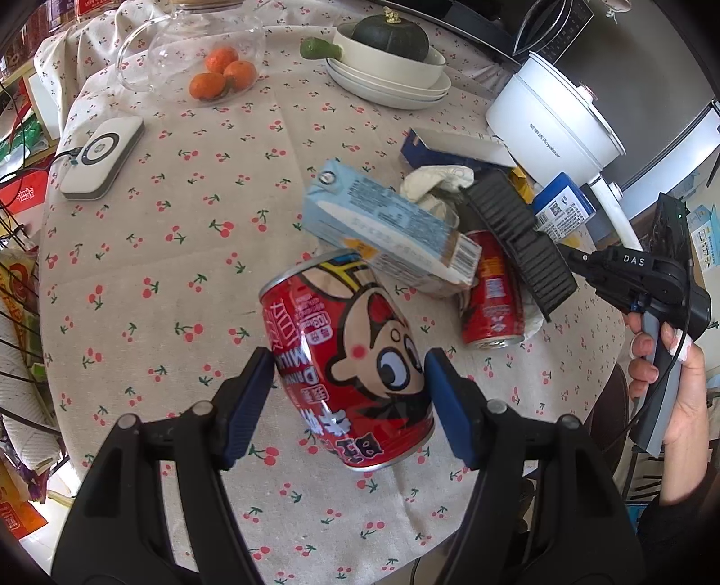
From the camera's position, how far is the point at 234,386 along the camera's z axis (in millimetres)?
85

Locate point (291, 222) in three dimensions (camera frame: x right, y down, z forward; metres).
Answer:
(-0.042, -0.044, 0.197)

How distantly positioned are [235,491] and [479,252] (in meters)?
0.219

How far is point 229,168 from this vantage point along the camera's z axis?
0.198 meters

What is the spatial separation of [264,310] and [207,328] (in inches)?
2.61

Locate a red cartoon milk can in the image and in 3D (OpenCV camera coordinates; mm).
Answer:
(347,360), at (0, 28, 96)

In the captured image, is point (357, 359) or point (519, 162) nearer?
point (357, 359)

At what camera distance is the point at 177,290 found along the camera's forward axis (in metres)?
0.153

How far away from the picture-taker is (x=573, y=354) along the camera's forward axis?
0.233 meters

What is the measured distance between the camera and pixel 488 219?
7.46 inches

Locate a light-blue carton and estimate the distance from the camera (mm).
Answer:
(387, 234), 162 mm

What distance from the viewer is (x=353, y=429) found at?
0.092 m

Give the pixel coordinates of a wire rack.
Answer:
[18, 315]

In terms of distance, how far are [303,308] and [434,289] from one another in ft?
0.377

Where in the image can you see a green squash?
(391, 36)

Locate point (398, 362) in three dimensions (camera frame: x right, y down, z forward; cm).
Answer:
(1.9, 3.0, 10.0)

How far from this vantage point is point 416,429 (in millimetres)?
95

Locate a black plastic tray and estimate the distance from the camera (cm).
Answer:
(522, 230), 18.2 cm

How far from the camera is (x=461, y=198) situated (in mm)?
216

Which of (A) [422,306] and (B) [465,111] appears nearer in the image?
(A) [422,306]

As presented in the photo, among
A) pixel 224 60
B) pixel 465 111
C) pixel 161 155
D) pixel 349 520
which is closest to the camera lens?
pixel 349 520

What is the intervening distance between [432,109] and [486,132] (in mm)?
122
